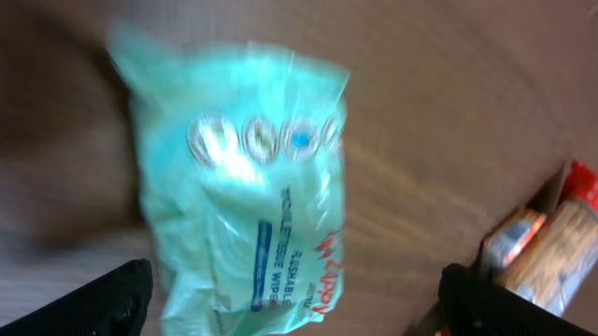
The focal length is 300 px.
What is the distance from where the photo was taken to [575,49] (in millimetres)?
301

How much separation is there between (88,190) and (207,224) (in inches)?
1.70

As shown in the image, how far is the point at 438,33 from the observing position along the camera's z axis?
0.18 metres

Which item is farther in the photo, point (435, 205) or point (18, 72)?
point (435, 205)

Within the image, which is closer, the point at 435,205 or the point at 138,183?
the point at 138,183

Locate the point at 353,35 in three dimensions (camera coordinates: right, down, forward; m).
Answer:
(0.028, -0.065, 0.150)

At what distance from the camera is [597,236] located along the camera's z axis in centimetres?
28.8

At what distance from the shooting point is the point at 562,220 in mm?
291

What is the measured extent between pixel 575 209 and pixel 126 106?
38.9cm

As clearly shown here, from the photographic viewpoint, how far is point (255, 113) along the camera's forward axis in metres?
0.10

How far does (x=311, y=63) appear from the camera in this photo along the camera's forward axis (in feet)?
0.46

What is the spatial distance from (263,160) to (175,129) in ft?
0.10

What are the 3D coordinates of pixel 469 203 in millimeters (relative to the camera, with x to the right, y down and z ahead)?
(151, 32, 262)

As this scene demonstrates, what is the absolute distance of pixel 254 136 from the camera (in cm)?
10.3

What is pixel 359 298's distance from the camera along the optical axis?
0.687 feet

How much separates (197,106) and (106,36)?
0.04 metres

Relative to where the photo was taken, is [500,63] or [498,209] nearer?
[500,63]

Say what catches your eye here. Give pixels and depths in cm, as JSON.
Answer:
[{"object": "teal wipes pack", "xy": [242, 187], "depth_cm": 10.6}]
